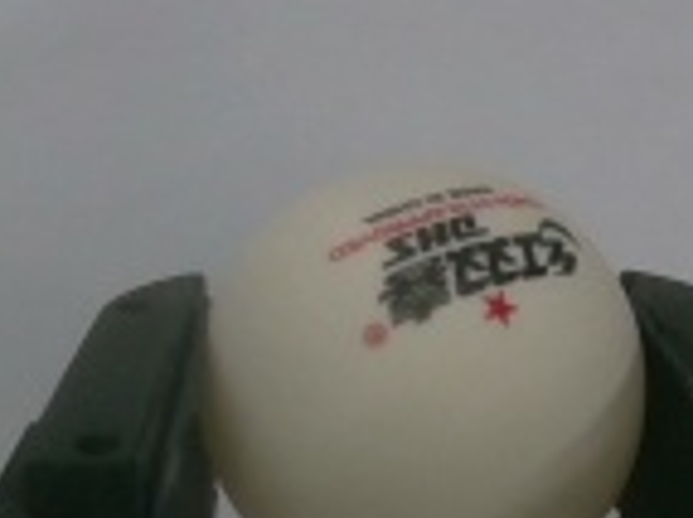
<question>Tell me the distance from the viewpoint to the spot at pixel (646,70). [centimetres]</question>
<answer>21.7 centimetres</answer>
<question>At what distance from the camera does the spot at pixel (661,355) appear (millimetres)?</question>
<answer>76 millimetres</answer>
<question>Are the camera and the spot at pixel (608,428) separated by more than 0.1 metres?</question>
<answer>no</answer>
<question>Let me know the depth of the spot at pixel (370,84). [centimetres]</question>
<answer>20.4 centimetres</answer>
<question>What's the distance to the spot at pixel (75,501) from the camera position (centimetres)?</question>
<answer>6.9 centimetres</answer>
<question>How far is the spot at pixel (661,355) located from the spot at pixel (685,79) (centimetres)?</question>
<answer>15.4 centimetres</answer>
